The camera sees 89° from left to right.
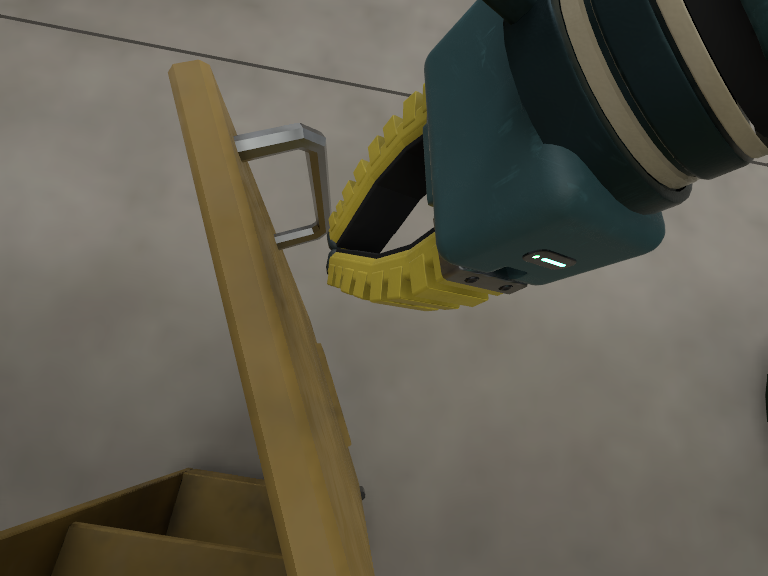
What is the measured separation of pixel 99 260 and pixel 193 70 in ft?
2.504

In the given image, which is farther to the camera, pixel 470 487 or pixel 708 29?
pixel 470 487

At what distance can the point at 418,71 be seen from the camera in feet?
3.294

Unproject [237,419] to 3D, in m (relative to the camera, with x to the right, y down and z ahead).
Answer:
(-0.268, 0.240, 0.713)

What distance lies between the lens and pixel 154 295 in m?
0.768

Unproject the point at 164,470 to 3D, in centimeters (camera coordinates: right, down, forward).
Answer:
(-38.1, 31.7, 67.7)

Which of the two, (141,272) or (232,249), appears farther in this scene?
(141,272)

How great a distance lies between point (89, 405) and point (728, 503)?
120.4 centimetres

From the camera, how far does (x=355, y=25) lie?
103.3 cm

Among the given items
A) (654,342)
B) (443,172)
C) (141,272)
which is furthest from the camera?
(654,342)

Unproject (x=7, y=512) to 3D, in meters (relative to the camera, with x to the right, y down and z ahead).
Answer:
(-0.617, 0.368, 0.639)

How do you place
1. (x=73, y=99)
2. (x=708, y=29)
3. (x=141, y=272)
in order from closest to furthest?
(x=708, y=29), (x=141, y=272), (x=73, y=99)

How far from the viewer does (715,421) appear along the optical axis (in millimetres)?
792

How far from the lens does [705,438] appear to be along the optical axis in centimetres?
77.9

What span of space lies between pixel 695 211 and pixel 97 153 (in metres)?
1.390

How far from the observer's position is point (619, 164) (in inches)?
3.29

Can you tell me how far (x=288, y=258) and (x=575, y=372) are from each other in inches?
25.07

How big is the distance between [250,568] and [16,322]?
692 mm

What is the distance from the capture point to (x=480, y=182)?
0.336 ft

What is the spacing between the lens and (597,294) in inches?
33.68

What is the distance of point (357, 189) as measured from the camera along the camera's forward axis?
0.184m

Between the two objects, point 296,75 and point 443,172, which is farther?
point 296,75
